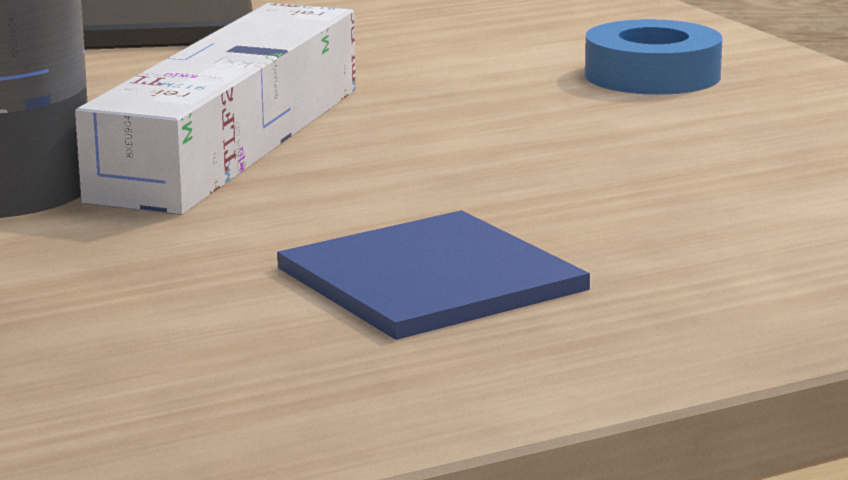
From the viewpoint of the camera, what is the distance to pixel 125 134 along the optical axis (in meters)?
0.74

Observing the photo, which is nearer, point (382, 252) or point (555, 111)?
point (382, 252)

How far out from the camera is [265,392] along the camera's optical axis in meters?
0.59

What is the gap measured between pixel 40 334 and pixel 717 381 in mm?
213

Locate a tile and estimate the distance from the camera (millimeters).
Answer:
[431, 273], 667 millimeters

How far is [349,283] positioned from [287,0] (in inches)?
16.92

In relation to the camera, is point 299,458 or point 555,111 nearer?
point 299,458

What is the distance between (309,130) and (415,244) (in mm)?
162

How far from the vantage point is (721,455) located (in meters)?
0.59

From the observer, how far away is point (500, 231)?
705mm

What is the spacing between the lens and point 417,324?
633mm

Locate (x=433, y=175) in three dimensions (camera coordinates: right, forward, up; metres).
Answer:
(0.004, 0.784, 0.025)

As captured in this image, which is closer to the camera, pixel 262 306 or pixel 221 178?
pixel 262 306

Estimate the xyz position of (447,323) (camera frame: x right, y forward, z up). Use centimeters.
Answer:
(0.7, 63.9, -2.7)

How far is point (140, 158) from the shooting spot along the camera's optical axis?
739 mm

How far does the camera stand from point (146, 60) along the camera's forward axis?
950mm

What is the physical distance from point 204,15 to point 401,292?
0.37m

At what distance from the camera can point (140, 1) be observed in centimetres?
101.1
